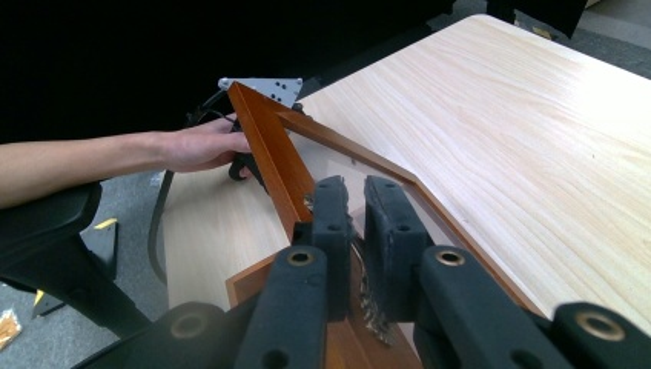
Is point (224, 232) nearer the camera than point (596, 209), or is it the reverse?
point (596, 209)
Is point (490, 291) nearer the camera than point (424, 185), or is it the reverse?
point (490, 291)
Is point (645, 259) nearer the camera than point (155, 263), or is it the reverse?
point (645, 259)
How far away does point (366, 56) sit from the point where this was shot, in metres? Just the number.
0.985
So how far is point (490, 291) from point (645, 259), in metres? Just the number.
0.319
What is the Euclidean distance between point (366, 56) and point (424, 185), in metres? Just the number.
0.716
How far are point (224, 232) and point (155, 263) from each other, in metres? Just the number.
0.167
